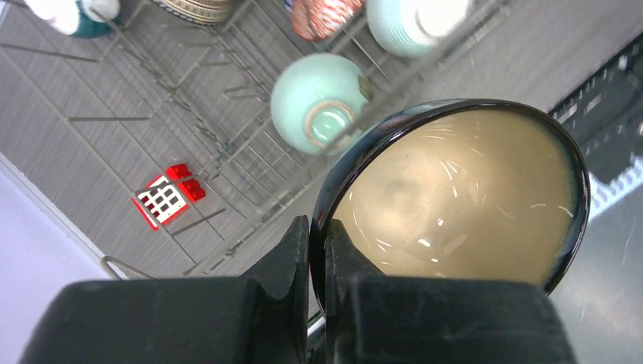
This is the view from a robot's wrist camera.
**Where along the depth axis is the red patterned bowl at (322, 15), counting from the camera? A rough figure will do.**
The red patterned bowl at (322, 15) sits about 37 cm away.

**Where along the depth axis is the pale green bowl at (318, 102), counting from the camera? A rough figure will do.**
The pale green bowl at (318, 102) sits about 33 cm away.

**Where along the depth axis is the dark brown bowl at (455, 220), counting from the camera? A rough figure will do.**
The dark brown bowl at (455, 220) sits about 17 cm away.

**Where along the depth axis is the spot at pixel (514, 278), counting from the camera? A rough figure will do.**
The spot at pixel (514, 278) sits about 16 cm away.

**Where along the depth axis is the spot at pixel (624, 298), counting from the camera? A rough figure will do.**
The spot at pixel (624, 298) sits about 42 cm away.

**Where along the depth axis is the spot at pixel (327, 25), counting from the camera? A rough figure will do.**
The spot at pixel (327, 25) sits about 39 cm away.

